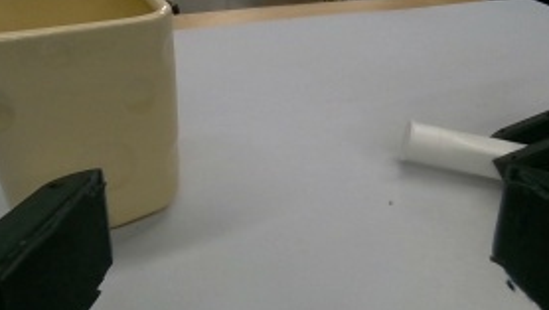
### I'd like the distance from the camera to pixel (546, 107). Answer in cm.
Roughly 37.3 cm

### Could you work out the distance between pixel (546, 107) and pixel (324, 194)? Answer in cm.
Roughly 24.0 cm

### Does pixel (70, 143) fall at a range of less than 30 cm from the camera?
Yes

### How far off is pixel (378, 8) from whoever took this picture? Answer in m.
Roughly 0.590 m

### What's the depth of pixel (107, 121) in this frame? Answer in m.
Roughly 0.177 m

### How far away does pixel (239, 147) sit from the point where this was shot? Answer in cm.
Roughly 28.7 cm

